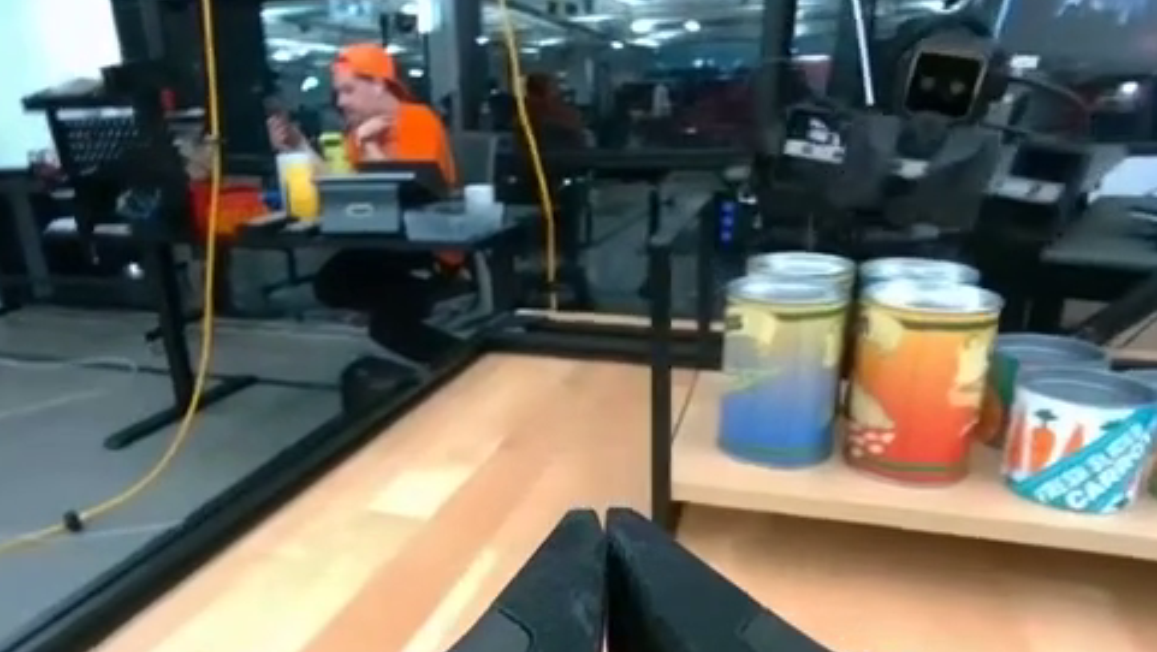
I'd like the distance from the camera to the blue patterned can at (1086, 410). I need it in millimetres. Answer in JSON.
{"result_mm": 376}

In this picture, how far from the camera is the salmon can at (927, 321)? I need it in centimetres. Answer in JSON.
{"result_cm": 39.2}

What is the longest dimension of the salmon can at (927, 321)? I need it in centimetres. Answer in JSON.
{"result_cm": 10.7}

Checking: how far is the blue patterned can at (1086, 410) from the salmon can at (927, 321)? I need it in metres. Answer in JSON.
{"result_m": 0.085}

